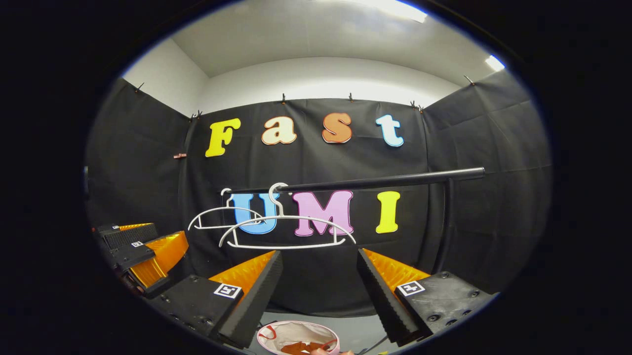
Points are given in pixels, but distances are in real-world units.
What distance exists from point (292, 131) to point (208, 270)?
134.5 centimetres

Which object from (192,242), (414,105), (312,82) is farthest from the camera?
(312,82)

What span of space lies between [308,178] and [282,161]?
0.207m

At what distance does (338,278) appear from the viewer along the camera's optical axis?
0.861 metres

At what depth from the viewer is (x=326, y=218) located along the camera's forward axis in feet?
2.991

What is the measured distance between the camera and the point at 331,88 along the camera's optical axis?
1.256m

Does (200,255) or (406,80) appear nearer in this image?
(200,255)

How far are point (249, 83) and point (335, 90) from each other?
3.142ft

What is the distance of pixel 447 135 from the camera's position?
81.1cm

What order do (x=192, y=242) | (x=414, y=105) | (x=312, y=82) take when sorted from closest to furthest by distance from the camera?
(x=192, y=242) < (x=414, y=105) < (x=312, y=82)

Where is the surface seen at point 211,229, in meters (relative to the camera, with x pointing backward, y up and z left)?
(-0.849, -0.371, 0.725)

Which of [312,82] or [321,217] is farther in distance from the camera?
[312,82]

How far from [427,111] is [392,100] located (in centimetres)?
35.2

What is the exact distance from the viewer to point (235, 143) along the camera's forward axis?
95.0cm

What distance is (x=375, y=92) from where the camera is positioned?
126.0 centimetres

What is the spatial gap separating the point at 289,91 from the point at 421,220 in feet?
5.426

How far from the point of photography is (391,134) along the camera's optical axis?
39.51 inches

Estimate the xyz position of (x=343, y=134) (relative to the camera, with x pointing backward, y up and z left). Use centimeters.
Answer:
(-99.4, 35.2, -17.6)

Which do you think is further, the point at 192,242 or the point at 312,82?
the point at 312,82

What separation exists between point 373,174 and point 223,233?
1.087 metres

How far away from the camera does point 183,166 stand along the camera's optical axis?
826 mm

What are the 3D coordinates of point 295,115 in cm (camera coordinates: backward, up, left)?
(-101.3, 53.2, 15.4)

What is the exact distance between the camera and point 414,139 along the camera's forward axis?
3.308 feet
